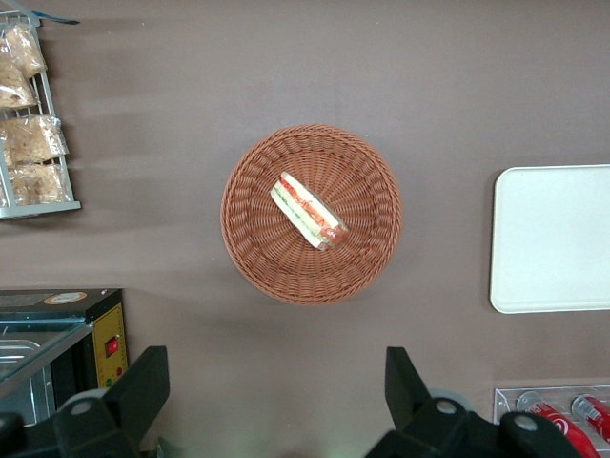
Prompt: Is the spot at (587, 27) out past 50 in from the camera? Answer yes or no.
Response: No

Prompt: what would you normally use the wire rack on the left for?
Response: it's for holding and displaying things like packaged food.

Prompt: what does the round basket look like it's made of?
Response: woven wicker

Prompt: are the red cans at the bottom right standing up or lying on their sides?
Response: lying on their sides

